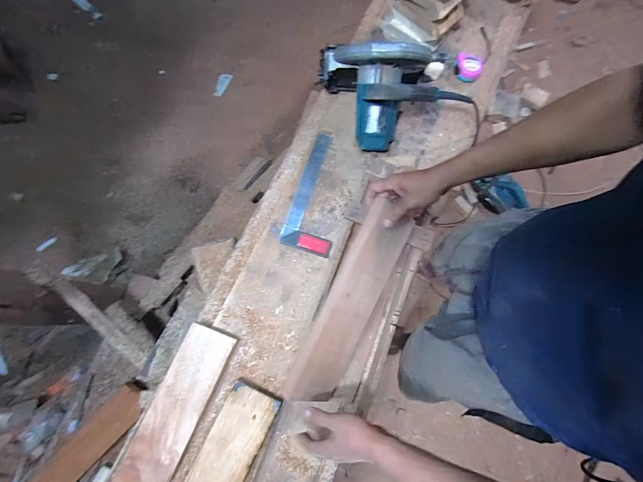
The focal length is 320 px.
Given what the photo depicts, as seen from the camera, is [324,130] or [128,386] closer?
[324,130]

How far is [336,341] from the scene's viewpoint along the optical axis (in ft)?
1.998

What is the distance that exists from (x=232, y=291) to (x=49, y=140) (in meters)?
1.575

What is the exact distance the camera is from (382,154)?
0.809 m

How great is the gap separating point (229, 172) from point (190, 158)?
22.6 cm

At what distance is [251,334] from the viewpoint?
28.53 inches

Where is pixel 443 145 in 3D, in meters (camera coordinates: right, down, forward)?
(0.314, -0.247, 0.827)

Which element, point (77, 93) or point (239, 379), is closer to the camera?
point (239, 379)

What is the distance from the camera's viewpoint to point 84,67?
1.752 meters

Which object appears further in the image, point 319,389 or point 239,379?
point 239,379

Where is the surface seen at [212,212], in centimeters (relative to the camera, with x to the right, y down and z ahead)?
(-43.1, -11.4, 127.0)

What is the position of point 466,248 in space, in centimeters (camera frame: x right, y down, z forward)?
(27.8, 1.4, 61.5)

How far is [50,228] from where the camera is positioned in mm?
1584

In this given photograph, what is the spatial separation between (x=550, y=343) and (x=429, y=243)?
356 mm

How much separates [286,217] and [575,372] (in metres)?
0.600

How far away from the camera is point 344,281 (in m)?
0.571

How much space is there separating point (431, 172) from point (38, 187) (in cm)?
186.8

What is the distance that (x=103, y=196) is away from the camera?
5.355 ft

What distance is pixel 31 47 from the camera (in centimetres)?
164.0

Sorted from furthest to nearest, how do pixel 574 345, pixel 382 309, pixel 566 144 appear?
pixel 382 309 → pixel 566 144 → pixel 574 345

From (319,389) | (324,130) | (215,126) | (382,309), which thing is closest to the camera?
(319,389)

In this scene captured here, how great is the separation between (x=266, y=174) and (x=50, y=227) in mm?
1168

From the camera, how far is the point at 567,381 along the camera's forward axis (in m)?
0.311
